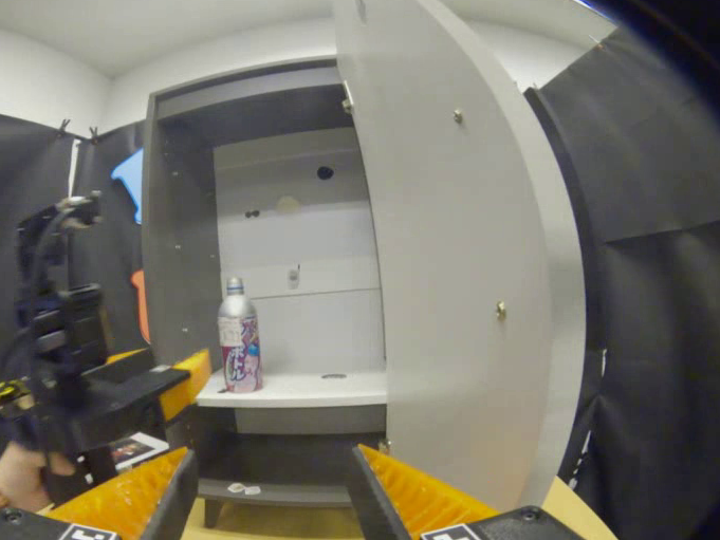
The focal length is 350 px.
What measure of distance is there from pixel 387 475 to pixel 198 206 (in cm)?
67.2

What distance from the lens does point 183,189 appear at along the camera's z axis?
577 mm

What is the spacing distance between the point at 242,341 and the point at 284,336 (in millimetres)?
207

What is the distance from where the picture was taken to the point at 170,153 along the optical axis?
0.545m

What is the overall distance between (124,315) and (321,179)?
786mm

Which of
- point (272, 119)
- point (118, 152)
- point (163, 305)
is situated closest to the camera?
point (163, 305)

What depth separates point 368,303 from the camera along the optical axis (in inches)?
29.72

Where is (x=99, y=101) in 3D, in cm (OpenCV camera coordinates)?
(-105.2, -94.6, 103.2)

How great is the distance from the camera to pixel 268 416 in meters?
0.697

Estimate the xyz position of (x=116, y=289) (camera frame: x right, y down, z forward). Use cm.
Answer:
(-78.5, 4.5, 91.1)

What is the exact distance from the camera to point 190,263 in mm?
560

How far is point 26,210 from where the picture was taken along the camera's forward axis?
2.322 feet

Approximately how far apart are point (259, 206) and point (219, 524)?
30.21 inches

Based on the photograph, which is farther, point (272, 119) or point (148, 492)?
point (272, 119)

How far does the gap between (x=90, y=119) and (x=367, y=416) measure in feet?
5.344

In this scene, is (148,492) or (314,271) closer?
(148,492)

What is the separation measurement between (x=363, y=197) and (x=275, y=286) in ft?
1.030

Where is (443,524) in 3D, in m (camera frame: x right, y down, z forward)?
(0.033, 0.085, 0.077)

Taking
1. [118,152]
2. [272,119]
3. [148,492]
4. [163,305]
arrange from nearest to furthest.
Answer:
[148,492]
[163,305]
[272,119]
[118,152]

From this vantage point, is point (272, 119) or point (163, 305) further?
point (272, 119)

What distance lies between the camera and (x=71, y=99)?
3.073 feet

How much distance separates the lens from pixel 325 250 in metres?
0.759

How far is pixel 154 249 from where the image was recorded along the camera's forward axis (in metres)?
0.439
